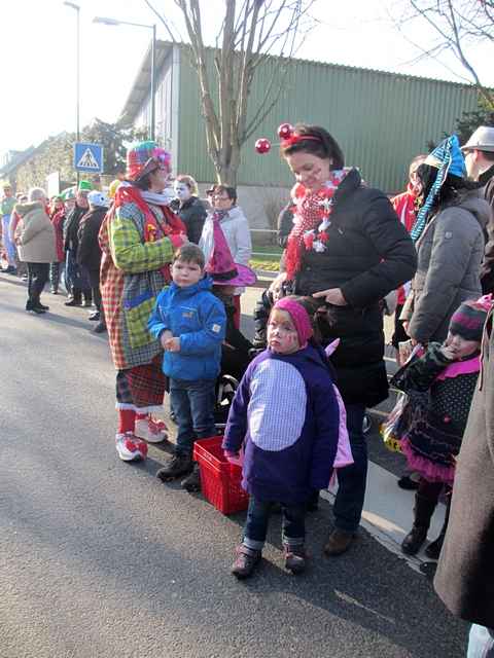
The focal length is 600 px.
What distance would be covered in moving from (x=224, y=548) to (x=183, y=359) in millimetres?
1156

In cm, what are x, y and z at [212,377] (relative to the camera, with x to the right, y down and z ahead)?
(-22, 31, 381)

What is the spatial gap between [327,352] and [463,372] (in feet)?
2.12

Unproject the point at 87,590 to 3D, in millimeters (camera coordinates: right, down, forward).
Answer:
(-731, 1205, 2770)

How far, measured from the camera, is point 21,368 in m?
6.53

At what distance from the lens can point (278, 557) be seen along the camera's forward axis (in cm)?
309

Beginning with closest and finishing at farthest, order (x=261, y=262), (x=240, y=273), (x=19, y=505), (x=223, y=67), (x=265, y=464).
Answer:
(x=265, y=464)
(x=19, y=505)
(x=240, y=273)
(x=223, y=67)
(x=261, y=262)

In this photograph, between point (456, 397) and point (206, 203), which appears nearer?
point (456, 397)

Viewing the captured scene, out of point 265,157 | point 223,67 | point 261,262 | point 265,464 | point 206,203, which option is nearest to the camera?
point 265,464

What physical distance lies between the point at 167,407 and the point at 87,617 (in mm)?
2919

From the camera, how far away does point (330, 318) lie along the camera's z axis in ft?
9.89

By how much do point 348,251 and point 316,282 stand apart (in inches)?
9.2

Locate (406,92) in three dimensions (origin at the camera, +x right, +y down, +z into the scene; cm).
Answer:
(648, -967, 2455)

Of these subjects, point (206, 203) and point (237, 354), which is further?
point (206, 203)

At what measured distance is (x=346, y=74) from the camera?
77.3 feet

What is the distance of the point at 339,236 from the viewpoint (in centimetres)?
296

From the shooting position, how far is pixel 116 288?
4.14m

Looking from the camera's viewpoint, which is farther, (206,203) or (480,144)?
(206,203)

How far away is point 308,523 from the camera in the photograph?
347 centimetres

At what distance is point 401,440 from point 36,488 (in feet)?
7.42

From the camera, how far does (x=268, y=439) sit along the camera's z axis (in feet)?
9.18

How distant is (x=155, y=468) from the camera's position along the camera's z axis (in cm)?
413

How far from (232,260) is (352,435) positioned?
2.68 m
